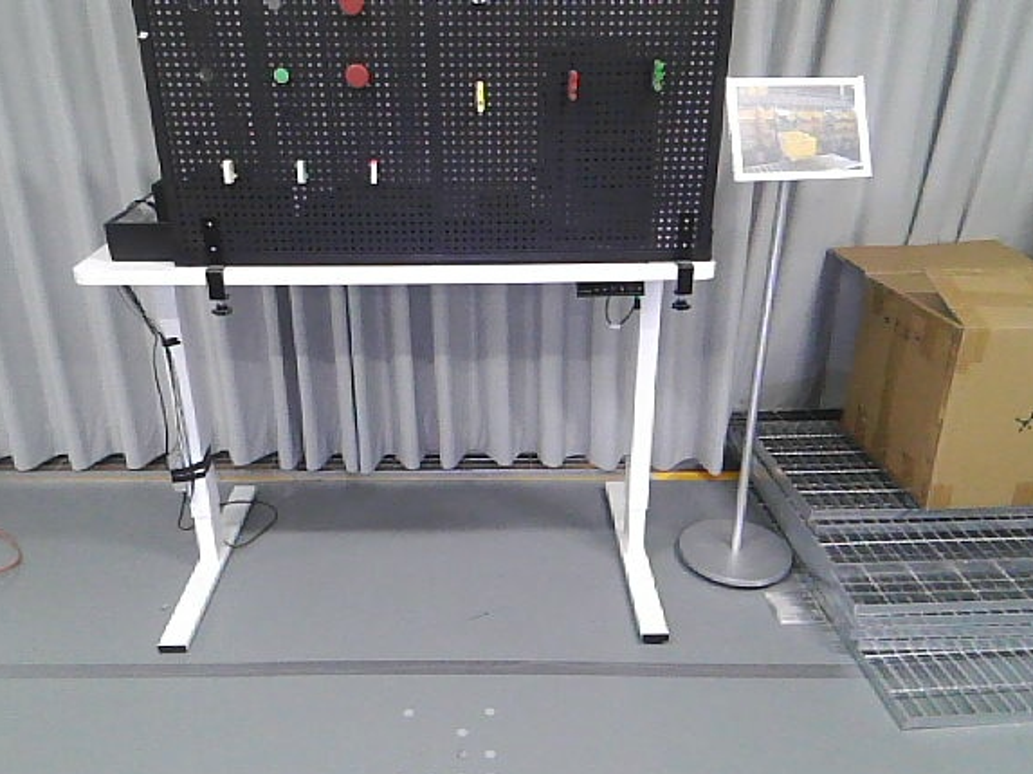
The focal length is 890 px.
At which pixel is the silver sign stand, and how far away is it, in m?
(783, 130), 1.796 m
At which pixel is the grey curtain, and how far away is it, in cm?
(38, 367), 256.4 cm
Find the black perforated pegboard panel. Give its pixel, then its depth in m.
(310, 130), 1.547 m
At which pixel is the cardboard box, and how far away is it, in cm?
(961, 365), 192.0 cm
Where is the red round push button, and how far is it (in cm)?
(357, 76), 149.3 cm
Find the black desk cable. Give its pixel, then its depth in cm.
(164, 421), 265.5 cm
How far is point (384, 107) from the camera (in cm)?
152.0
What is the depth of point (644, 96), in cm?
154.3
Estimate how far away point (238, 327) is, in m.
2.465
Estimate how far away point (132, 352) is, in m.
2.506
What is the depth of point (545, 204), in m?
1.621
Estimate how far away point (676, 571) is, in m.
2.208
